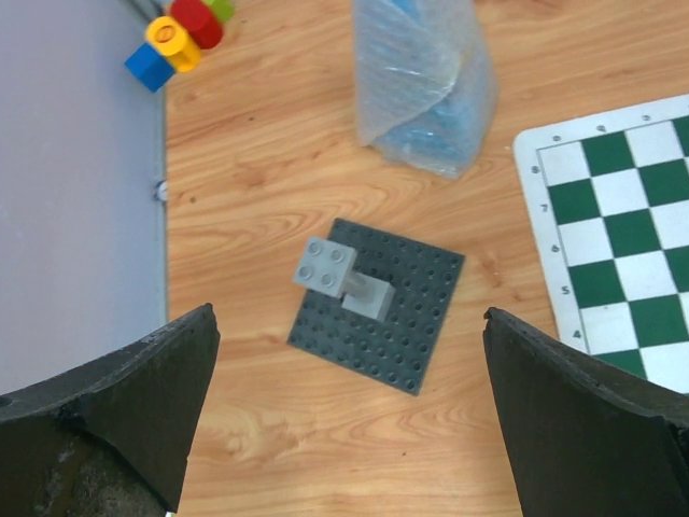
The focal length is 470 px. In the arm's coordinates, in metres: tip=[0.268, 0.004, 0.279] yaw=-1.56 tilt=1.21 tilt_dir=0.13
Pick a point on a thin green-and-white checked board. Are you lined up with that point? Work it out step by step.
Thin green-and-white checked board: pixel (661, 180)
Going straight down, the gripper lands at: (438, 374)
Gap right in the picture ≈ 0.192 m
Gap up in the picture ≈ 0.157 m
Picture right, in the arm's axes = (cos(yaw), sin(yaw)) = (cos(-1.56), sin(-1.56)) = (0.011, -1.000)
Picture up, in the arm's axes = (-sin(yaw), cos(yaw)) = (1.000, 0.011)
Move = gap right * picture right + gap up * picture up = 0.192 * (0.011, -1.000) + 0.157 * (1.000, 0.011) = (0.159, -0.190) m
Goal = tip + move = (0.268, 0.004) + (0.159, -0.190) = (0.427, -0.186) m
Length of the move = sqrt(0.159^2 + (-0.190)^2) = 0.248 m
Lined up (within 0.02 m)? 0.248 >= 0.02, so no
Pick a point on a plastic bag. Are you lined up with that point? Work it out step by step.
Plastic bag: pixel (427, 86)
Going straight down, the gripper lands at: (438, 374)
Gap right in the picture ≈ 0.011 m (measured in the arm's xy plane; from this camera angle, the point appears left of the landing spot)
Gap up in the picture ≈ 0.202 m
Picture right, in the arm's axes = (cos(yaw), sin(yaw)) = (cos(-1.56), sin(-1.56)) = (0.011, -1.000)
Picture up, in the arm's axes = (-sin(yaw), cos(yaw)) = (1.000, 0.011)
Move = gap right * picture right + gap up * picture up = 0.011 * (0.011, -1.000) + 0.202 * (1.000, 0.011) = (0.202, -0.009) m
Goal = tip + move = (0.268, 0.004) + (0.202, -0.009) = (0.470, -0.005) m
Length of the move = sqrt(0.202^2 + (-0.009)^2) = 0.202 m
Lined up (within 0.02 m)? 0.202 >= 0.02, so no
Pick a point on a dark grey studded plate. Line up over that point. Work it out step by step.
Dark grey studded plate: pixel (379, 349)
Going straight down, the gripper lands at: (438, 374)
Gap right in the picture ≈ -0.049 m
Gap up in the picture ≈ 0.021 m
Picture right, in the arm's axes = (cos(yaw), sin(yaw)) = (cos(-1.56), sin(-1.56)) = (0.011, -1.000)
Picture up, in the arm's axes = (-sin(yaw), cos(yaw)) = (1.000, 0.011)
Move = gap right * picture right + gap up * picture up = -0.049 * (0.011, -1.000) + 0.021 * (1.000, 0.011) = (0.020, 0.049) m
Goal = tip + move = (0.268, 0.004) + (0.020, 0.049) = (0.288, 0.053) m
Length of the move = sqrt(0.020^2 + 0.049^2) = 0.053 m
Already lined up (within 0.02 m)? 0.053 >= 0.02, so no
